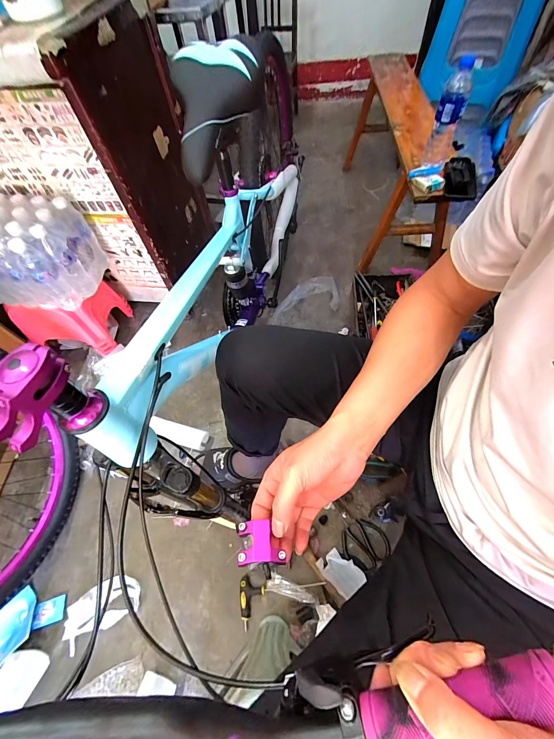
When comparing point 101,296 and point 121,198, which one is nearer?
point 121,198

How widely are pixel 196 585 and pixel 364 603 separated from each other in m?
0.463

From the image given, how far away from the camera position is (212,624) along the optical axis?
27.71 inches

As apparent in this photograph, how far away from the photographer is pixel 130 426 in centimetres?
35.0

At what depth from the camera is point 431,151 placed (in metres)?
0.835

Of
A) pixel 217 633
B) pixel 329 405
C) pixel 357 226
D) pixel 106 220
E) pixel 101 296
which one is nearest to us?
pixel 329 405

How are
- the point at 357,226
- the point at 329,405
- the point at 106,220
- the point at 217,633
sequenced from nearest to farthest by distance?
1. the point at 329,405
2. the point at 217,633
3. the point at 106,220
4. the point at 357,226

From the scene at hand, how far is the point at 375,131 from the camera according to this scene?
1.601 meters

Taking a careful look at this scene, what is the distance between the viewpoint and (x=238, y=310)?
911 millimetres

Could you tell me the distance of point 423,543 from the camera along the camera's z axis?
1.534ft

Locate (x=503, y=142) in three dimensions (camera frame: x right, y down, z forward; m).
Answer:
(0.922, -0.924, 1.225)

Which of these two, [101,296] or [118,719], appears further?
[101,296]

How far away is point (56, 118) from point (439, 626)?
116.3 cm

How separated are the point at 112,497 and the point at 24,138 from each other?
2.966ft

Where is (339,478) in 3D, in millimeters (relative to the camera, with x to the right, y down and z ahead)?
(70, 120, 332)

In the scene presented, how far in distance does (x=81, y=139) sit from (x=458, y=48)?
1.466 metres

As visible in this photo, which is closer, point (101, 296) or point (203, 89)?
point (203, 89)

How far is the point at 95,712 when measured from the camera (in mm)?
286

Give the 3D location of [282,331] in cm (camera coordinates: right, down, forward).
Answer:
(0.8, -5.8, 46.0)

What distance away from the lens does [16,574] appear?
27.55 inches

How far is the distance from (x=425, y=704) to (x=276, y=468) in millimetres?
204

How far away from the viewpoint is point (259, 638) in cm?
63.2

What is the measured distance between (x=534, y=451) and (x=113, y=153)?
0.965 metres
